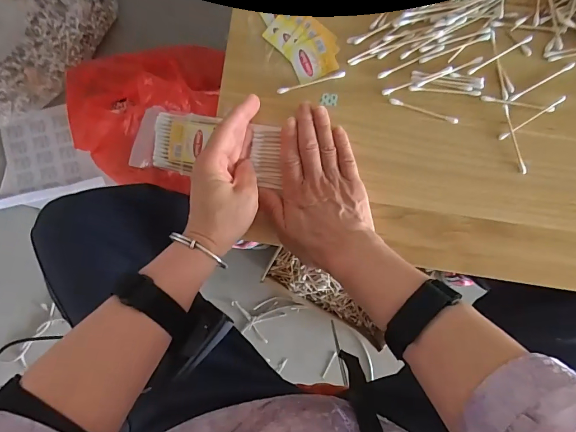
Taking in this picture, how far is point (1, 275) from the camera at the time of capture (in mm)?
946

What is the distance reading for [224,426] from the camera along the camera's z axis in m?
0.35

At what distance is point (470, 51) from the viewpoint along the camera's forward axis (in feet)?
1.24

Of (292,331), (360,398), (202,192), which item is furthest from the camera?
(292,331)

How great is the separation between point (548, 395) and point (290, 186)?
0.26m

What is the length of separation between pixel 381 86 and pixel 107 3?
79.3cm

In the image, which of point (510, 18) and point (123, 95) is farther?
point (123, 95)

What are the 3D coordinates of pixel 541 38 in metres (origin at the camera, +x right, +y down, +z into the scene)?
(0.254, -0.178, 0.372)

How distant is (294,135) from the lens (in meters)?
0.38

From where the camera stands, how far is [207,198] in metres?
0.33

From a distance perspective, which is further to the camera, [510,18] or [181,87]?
[181,87]

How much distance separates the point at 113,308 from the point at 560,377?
30.9 cm

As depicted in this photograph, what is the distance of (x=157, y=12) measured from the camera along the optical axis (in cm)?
92.4

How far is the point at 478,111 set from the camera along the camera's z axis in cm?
38.1

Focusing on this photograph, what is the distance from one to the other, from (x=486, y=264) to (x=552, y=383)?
0.17 metres

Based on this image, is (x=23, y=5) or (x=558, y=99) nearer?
(x=558, y=99)

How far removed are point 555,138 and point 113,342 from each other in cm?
44.6

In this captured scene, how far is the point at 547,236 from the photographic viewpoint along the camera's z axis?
1.256 feet

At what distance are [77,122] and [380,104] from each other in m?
0.64

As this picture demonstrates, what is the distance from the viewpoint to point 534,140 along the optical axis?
14.74 inches

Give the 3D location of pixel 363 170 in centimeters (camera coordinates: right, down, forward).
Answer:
(8.0, -4.8, 39.2)

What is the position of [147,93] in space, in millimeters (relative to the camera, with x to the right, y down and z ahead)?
(-271, -237, 717)

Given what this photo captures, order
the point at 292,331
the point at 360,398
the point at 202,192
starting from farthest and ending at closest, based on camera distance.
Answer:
the point at 292,331 → the point at 360,398 → the point at 202,192
